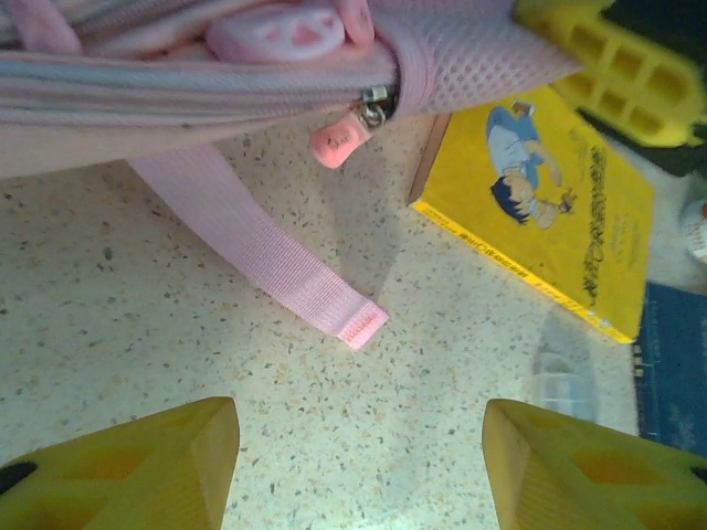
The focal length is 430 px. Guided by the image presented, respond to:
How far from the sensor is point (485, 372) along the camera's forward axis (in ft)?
0.86

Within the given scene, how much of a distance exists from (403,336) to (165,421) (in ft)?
0.57

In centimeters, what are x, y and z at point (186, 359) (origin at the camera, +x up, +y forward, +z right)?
(-4.1, 18.6, -7.3)

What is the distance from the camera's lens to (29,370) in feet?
0.53

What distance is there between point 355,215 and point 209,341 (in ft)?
0.34

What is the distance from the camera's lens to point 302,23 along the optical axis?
108 mm

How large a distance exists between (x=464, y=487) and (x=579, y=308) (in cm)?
14.8

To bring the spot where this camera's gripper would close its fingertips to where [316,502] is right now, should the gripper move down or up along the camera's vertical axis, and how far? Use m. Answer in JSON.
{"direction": "down", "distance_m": 0.077}

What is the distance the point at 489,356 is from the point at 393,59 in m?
0.20

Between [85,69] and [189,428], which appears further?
[85,69]

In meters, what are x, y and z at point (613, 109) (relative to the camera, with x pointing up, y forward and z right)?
(0.046, 0.127, 0.078)

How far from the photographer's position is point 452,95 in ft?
0.41

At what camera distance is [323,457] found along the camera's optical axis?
0.20 m

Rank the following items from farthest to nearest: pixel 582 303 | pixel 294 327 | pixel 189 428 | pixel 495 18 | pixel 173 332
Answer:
pixel 582 303 → pixel 294 327 → pixel 173 332 → pixel 495 18 → pixel 189 428

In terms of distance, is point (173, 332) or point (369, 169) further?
point (369, 169)

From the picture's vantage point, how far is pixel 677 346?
0.34 meters

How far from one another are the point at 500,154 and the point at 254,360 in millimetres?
207

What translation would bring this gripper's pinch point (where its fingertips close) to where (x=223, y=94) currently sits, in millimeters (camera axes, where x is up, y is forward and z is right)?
(76, 12, -33)

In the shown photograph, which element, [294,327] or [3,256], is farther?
[294,327]

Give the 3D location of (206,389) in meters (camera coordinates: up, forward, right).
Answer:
(-0.055, 0.187, -0.064)

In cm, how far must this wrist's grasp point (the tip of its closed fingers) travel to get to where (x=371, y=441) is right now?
13.7

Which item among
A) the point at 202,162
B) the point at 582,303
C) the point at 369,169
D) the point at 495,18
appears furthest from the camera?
the point at 582,303

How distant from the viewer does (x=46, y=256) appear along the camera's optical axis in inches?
6.71

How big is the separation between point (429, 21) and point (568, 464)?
11.6 centimetres

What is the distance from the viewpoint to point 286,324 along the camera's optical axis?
0.690ft

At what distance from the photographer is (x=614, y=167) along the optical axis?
1.131 feet

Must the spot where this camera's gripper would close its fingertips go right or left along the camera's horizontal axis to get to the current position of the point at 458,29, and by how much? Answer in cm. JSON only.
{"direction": "right", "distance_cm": 2.9}
